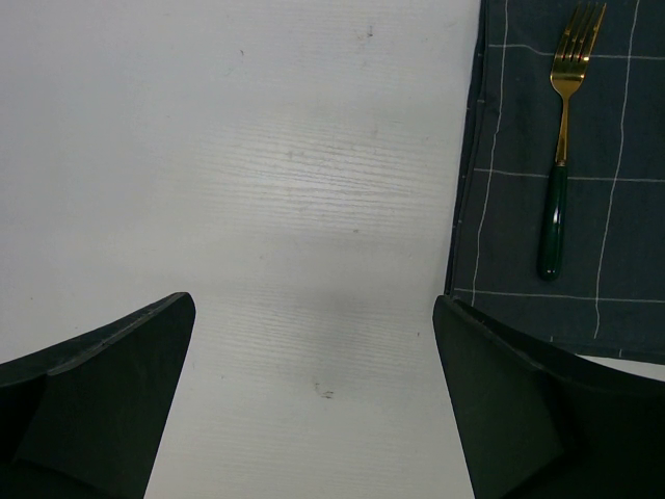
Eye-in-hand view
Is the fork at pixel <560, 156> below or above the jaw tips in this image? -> Above
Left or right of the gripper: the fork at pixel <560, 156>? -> Right
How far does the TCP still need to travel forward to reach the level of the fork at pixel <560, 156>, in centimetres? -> 16.0cm
